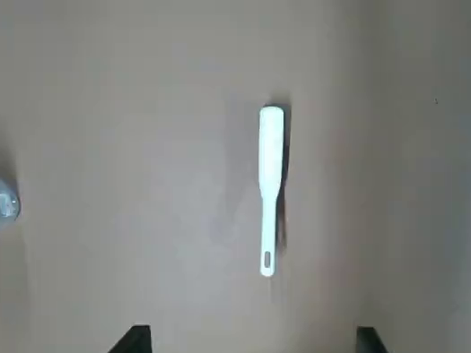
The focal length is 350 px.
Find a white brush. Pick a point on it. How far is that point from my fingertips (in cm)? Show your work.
Where the fingertips would meet: at (255, 332), depth ≈ 15.6 cm
White brush: at (271, 116), depth ≈ 55.8 cm
Forward = object depth - fingertip depth = 55.8 - 15.6 = 40.2 cm
Right of the fingertips ≈ 0.4 cm
Down from the fingertips ≈ -21.6 cm
Straight-line distance = √(forward² + right² + down²) = √(40.2² + 0.4² + (-21.6)²) = 45.6 cm
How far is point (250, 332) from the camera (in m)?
0.691
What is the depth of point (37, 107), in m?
0.606
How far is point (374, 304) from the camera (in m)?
0.674
